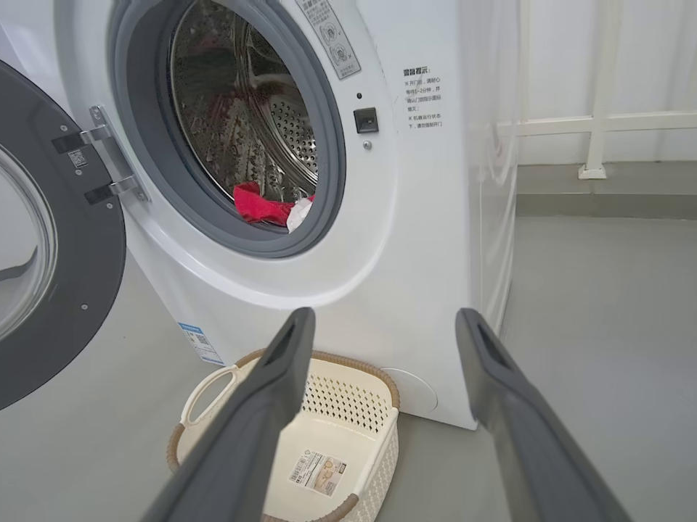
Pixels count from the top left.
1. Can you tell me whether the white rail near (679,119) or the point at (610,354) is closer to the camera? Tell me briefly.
The point at (610,354).
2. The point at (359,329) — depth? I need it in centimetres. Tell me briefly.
Estimated at 47.4 cm.
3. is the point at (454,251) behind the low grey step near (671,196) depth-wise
no
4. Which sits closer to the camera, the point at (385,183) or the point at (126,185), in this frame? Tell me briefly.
The point at (385,183), it seems.
